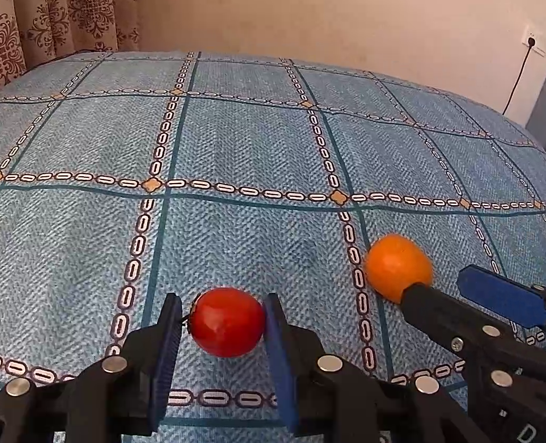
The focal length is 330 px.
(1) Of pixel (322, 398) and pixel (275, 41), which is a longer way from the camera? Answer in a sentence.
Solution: Pixel (275, 41) is further away.
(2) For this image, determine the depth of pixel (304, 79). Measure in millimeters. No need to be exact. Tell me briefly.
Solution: Somewhere near 365 millimeters.
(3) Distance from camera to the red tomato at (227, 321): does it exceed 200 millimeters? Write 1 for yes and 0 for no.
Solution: 0
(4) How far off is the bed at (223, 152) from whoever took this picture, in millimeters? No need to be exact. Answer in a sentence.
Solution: The depth is 234 millimeters.
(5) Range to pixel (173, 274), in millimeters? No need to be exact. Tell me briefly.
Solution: Roughly 161 millimeters from the viewpoint.
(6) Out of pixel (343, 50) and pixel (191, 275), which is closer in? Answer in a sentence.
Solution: Pixel (191, 275) sits closer.
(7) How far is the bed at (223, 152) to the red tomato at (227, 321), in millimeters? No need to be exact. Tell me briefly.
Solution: Roughly 155 millimeters.
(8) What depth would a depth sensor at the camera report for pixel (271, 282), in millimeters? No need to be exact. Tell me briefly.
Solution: Maybe 171 millimeters.
